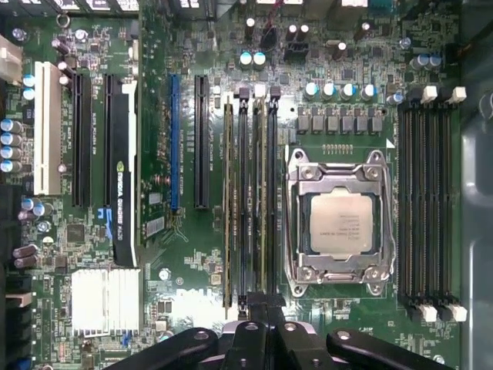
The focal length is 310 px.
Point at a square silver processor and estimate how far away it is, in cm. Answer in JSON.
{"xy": [336, 204], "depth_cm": 20.8}
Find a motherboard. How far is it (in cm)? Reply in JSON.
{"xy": [196, 162], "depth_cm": 20.9}
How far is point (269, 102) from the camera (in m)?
0.206
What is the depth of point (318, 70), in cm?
21.6
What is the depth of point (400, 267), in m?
0.214
